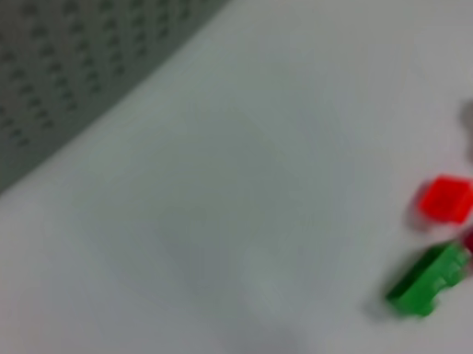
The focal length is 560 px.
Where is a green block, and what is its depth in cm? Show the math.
Location: (439, 270)
Edge pixels: (399, 312), (462, 246)
Span in the image = sqrt((462 - 399)^2 + (312 - 246)^2) = 91 px
Physical span: about 3.5 cm
Distance = focal length * physical span / span in the image = 560 * 3.5 / 91 = 21.5 cm
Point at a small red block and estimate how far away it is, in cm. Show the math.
Location: (447, 201)
Edge pixels: (444, 222), (447, 176)
Span in the image = sqrt((447 - 444)^2 + (222 - 176)^2) = 46 px
Physical span: about 1.9 cm
Distance = focal length * physical span / span in the image = 560 * 1.9 / 46 = 23.1 cm
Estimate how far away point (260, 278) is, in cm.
22.7
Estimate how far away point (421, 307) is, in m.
0.21
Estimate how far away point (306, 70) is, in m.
0.24
